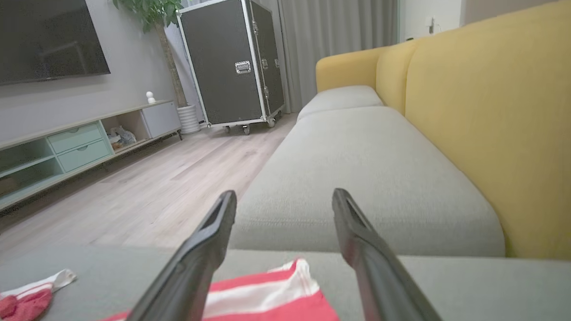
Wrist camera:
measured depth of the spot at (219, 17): 230 cm.
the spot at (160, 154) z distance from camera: 246 cm.
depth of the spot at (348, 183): 54 cm.
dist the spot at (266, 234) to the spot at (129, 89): 295 cm.
